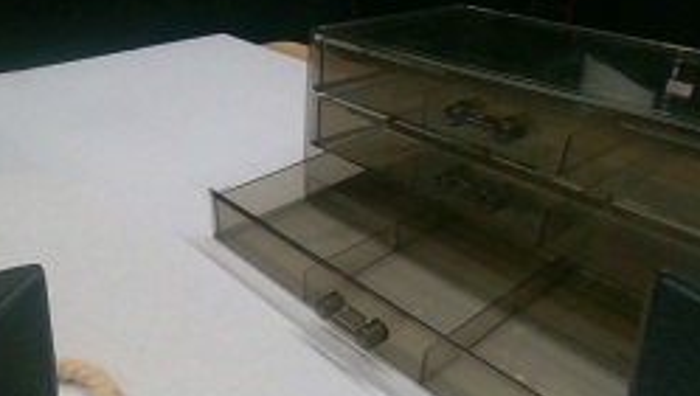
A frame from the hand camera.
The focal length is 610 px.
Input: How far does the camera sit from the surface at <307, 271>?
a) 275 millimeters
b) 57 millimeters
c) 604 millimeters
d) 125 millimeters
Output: a) 275 millimeters
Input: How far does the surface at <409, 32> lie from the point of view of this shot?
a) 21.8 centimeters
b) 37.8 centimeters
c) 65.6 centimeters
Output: b) 37.8 centimeters
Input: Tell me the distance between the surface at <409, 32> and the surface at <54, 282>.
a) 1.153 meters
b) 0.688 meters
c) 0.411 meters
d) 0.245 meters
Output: d) 0.245 meters
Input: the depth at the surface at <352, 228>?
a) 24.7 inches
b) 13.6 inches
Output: b) 13.6 inches
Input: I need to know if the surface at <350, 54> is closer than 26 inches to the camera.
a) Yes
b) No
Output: a) Yes
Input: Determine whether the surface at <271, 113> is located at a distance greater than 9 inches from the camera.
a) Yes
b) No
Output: a) Yes
